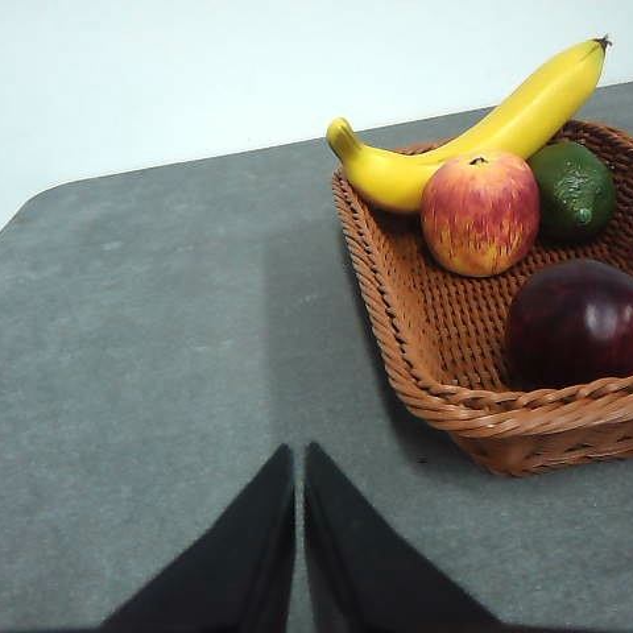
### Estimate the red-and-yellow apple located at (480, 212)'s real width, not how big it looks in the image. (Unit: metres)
I'd estimate 0.068 metres.

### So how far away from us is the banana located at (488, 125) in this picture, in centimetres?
Approximately 40.6 centimetres.

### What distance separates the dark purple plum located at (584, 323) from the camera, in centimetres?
24.3 centimetres or so.

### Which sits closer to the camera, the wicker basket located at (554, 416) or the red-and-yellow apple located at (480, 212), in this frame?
The wicker basket is closest.

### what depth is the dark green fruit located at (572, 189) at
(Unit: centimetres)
36.0 centimetres, roughly.

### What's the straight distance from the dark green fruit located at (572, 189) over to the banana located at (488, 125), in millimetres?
roughly 79 millimetres

